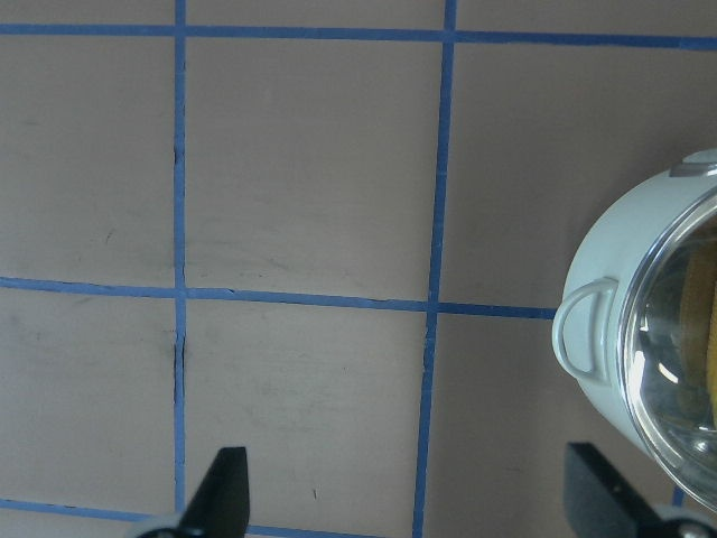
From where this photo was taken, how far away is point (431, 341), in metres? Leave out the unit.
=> 0.480
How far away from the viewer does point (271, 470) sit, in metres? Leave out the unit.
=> 0.509
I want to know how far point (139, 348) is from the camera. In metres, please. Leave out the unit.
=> 0.504
